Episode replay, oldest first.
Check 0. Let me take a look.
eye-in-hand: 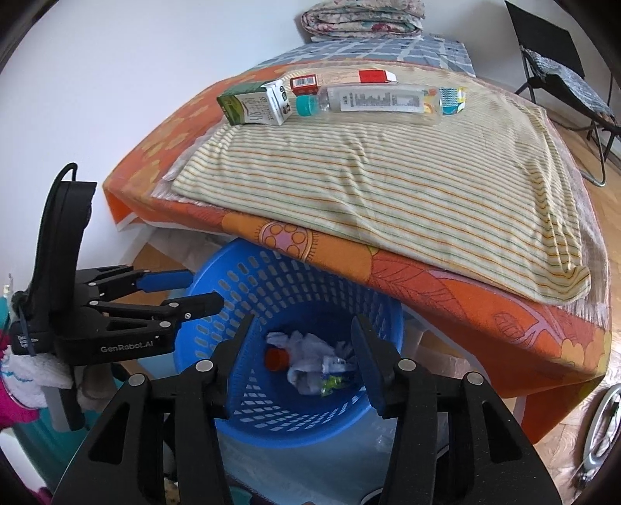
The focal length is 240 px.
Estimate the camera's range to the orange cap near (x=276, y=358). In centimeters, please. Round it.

About 42 centimeters.

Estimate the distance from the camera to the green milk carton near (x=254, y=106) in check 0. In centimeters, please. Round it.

About 29 centimeters.

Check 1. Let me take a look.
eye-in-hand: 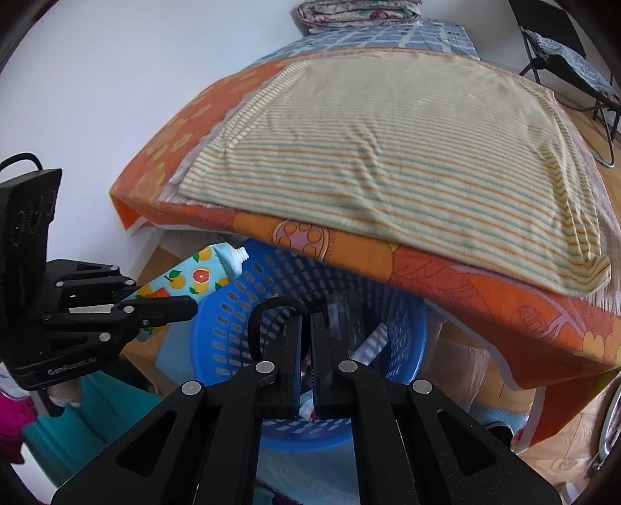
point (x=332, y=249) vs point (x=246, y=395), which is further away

Point (x=332, y=249).

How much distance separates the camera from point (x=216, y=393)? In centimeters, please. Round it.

About 7 centimeters.

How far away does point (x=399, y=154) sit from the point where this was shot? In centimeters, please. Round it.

About 20 centimeters.

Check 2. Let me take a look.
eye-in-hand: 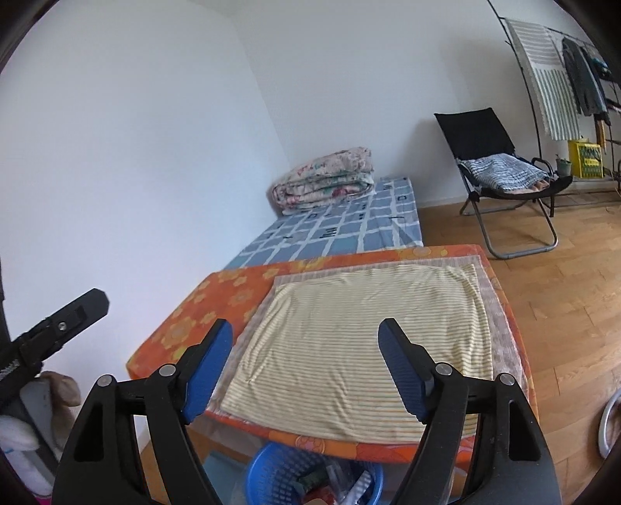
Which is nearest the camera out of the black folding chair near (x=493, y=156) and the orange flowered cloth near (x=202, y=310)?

The orange flowered cloth.

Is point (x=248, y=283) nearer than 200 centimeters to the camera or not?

Yes.

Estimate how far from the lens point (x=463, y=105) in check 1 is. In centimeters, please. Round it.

About 21 centimeters.

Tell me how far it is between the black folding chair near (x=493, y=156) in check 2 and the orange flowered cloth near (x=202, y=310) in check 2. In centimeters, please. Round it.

About 179 centimeters.

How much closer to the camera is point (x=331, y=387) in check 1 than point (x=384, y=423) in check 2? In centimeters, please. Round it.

23 centimeters.

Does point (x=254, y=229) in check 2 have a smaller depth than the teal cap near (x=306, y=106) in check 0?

No.

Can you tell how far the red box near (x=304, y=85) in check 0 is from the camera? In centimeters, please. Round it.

About 27 centimeters.

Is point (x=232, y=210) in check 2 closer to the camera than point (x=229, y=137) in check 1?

No.

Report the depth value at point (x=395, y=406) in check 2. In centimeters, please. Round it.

About 32 centimeters.

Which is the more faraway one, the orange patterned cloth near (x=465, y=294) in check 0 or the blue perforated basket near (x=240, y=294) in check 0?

The blue perforated basket.

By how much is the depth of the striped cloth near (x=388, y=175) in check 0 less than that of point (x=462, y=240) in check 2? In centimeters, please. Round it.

98 centimeters.

